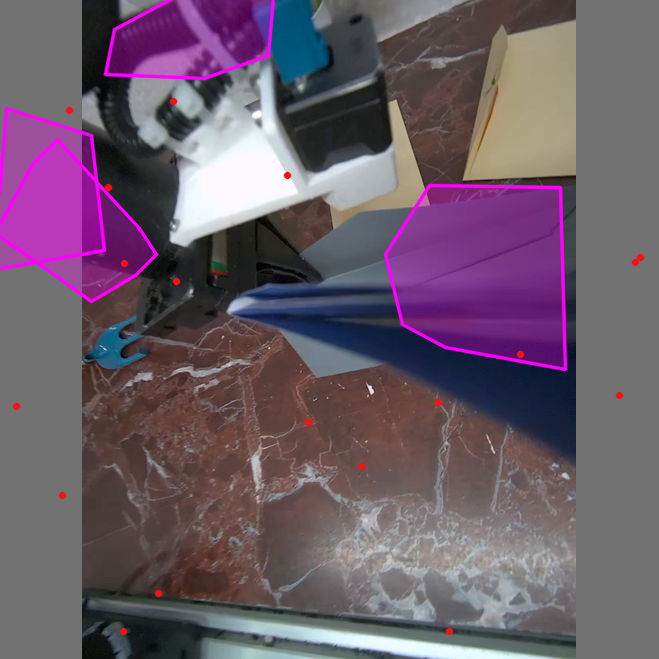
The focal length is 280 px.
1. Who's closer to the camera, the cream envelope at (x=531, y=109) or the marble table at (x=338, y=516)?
The marble table.
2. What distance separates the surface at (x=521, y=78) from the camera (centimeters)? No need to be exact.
32 cm.
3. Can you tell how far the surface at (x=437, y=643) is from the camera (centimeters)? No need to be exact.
21 cm.
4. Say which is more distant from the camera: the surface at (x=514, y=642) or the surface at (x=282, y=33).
The surface at (x=514, y=642).
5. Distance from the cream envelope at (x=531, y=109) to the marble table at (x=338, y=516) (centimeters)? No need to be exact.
47 cm.
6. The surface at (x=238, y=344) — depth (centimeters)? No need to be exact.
35 cm.
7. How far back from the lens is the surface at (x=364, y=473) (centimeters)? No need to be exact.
26 cm.
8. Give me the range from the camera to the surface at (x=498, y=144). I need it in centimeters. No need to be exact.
31 cm.
